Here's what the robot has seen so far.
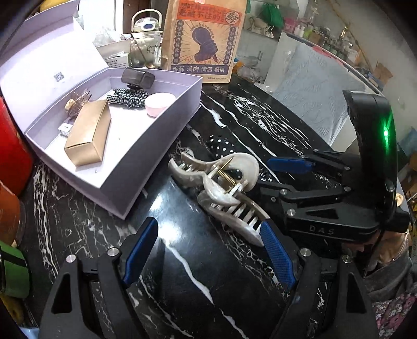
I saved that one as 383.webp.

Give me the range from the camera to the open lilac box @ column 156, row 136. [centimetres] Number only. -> 15.7
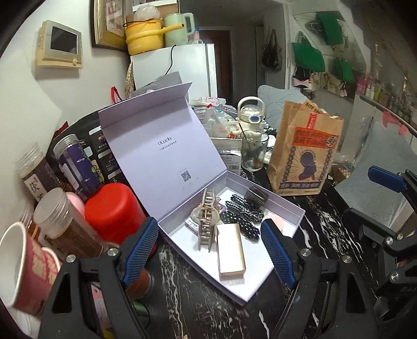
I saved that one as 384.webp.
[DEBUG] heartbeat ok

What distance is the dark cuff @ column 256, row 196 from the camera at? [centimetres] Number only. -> 33.1
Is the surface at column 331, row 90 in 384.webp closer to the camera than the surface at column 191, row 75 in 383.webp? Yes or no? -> no
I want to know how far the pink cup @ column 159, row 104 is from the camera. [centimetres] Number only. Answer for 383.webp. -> 21.5
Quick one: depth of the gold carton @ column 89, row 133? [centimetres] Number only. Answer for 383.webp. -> 14.6
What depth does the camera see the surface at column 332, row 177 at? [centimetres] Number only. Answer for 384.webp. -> 127.6
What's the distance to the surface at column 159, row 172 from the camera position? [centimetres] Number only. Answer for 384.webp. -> 31.5
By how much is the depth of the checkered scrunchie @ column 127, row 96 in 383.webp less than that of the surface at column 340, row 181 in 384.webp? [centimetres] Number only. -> 95.2
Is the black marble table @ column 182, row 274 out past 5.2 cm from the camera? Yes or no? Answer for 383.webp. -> yes
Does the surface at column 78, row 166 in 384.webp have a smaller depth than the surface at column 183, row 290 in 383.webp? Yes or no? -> no
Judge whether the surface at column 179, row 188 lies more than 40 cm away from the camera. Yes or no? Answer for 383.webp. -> no
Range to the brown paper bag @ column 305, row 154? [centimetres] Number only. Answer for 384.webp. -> 31.9
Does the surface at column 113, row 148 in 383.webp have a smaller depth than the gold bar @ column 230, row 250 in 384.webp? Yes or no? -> yes
